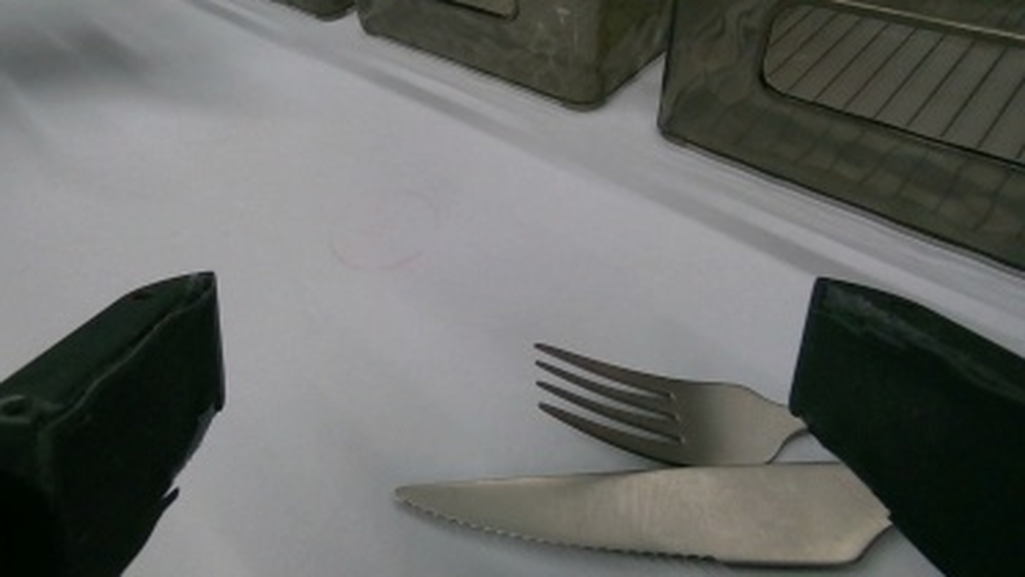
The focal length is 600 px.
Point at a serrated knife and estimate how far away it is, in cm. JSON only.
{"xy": [768, 515], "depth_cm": 12.8}
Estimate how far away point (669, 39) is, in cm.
19.8
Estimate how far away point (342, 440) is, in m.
0.160
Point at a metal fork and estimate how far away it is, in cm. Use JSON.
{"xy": [704, 421], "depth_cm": 14.6}
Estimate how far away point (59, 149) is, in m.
0.285
